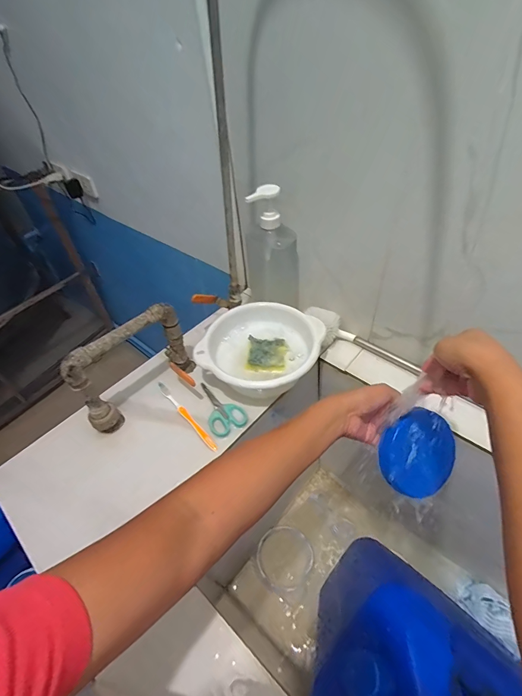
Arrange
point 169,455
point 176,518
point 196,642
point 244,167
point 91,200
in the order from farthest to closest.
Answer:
point 91,200
point 244,167
point 169,455
point 196,642
point 176,518

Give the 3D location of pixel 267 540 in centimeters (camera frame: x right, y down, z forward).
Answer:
(1.6, 45.9, 81.1)

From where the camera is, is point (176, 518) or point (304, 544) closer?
point (176, 518)

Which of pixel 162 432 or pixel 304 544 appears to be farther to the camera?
pixel 304 544

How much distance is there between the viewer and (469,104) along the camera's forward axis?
0.372m

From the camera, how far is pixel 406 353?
24.34 inches

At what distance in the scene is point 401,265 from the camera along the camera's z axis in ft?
1.774

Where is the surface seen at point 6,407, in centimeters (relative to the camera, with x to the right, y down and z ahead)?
(-117.9, 27.4, 157.4)

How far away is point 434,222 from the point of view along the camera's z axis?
0.472 metres

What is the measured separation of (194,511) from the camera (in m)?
0.298

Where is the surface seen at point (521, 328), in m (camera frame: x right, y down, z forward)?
(0.354, -0.026, 0.463)

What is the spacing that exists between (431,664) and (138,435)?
474 mm

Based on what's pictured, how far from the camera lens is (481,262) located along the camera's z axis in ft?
1.484

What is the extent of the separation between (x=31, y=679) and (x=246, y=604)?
2.236 ft

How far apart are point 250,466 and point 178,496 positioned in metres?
0.074

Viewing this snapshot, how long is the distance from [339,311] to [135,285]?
3.773ft

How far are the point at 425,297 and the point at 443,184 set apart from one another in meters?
0.174

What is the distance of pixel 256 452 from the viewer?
1.148 ft

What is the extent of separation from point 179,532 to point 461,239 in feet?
1.564

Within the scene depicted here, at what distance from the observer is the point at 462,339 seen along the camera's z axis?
32.7 cm

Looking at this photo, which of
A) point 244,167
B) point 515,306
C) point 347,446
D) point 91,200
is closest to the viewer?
point 515,306

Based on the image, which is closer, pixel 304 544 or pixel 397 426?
pixel 397 426

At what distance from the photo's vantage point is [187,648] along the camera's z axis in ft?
1.251
